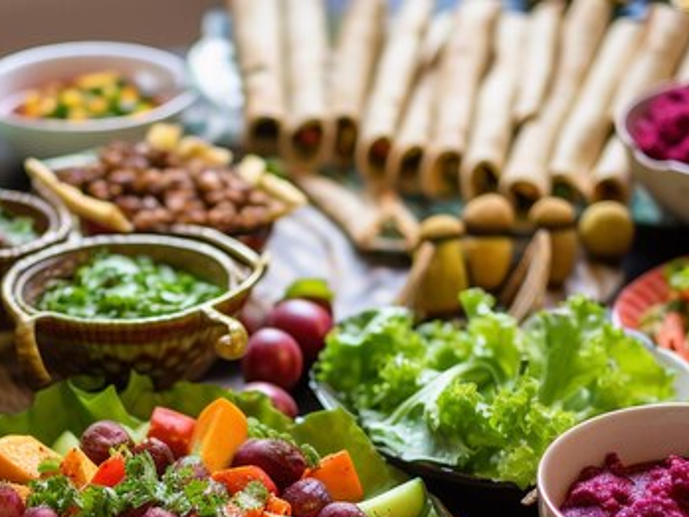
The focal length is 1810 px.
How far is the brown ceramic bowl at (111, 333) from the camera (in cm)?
90.6
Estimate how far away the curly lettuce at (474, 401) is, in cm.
89.9
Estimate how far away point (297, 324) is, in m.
0.979
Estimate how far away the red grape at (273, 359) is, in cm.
94.7
